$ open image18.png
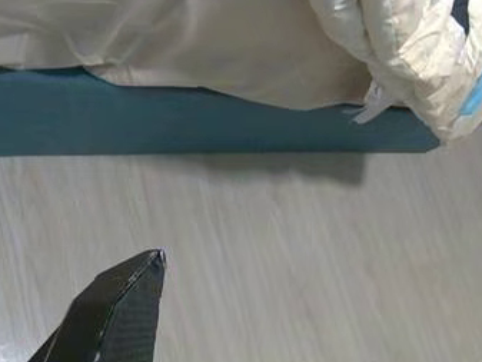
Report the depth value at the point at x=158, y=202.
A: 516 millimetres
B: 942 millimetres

B: 942 millimetres

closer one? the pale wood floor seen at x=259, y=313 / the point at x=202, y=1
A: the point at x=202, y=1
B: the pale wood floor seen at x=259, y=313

A: the point at x=202, y=1

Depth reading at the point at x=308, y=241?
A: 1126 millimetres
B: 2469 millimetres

A: 1126 millimetres

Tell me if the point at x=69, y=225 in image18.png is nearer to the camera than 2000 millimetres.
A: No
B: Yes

B: Yes

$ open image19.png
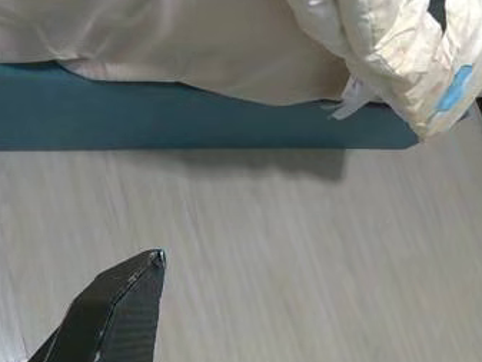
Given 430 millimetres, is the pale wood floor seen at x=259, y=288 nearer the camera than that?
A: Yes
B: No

B: No

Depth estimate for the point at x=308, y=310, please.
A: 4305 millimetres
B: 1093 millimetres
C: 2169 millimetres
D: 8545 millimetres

B: 1093 millimetres

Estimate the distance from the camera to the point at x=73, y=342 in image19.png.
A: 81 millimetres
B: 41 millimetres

A: 81 millimetres

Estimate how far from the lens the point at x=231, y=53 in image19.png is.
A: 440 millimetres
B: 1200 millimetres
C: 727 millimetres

C: 727 millimetres

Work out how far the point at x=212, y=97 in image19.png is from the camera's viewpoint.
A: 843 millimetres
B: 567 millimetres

A: 843 millimetres

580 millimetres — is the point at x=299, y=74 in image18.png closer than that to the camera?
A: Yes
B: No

B: No

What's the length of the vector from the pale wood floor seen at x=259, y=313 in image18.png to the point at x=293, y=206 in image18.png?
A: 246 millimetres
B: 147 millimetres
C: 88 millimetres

A: 246 millimetres

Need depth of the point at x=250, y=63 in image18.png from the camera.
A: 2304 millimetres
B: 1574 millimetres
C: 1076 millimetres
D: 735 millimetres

D: 735 millimetres

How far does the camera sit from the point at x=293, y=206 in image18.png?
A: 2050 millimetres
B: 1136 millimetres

B: 1136 millimetres

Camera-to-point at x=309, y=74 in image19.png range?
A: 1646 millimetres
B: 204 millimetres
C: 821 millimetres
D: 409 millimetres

C: 821 millimetres

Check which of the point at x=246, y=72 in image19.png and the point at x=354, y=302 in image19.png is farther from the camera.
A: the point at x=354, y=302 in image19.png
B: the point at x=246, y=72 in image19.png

A: the point at x=354, y=302 in image19.png

